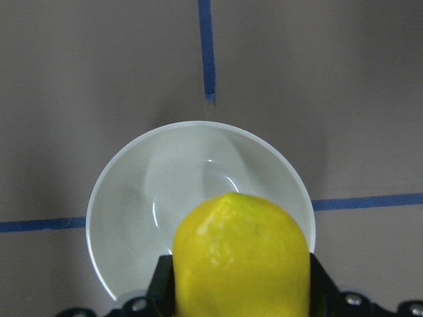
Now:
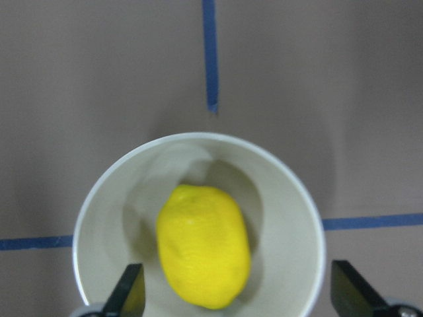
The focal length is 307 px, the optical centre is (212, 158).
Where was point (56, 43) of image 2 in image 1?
[62, 36]
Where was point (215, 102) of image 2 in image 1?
[213, 91]
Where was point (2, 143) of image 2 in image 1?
[14, 132]
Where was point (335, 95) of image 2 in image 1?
[327, 83]
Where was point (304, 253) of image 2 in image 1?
hidden
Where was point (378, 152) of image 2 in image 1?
[367, 137]
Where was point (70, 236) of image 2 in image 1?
[80, 217]
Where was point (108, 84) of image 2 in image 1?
[112, 75]
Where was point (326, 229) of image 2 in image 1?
[318, 209]
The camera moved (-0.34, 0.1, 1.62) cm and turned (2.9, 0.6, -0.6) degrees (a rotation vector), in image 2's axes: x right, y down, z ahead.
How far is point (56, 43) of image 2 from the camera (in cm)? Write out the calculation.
Match in image 1: (62, 36)
Lens distortion: small
With the camera's turn undone = (62, 36) rotated by (-2.9, -0.6, 0.6) degrees = (62, 52)
Parallax in y = 52 - 43 = 9 px, too small to triangulate
Estimated depth: about 23.8 cm
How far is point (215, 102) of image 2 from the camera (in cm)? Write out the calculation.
Match in image 1: (213, 91)
Lens distortion: small
With the camera's turn undone = (213, 91) rotated by (-2.9, -0.6, 0.6) degrees = (210, 107)
Parallax in x = 210 - 215 = -5 px, too small to triangulate
Estimated depth: about 23.9 cm
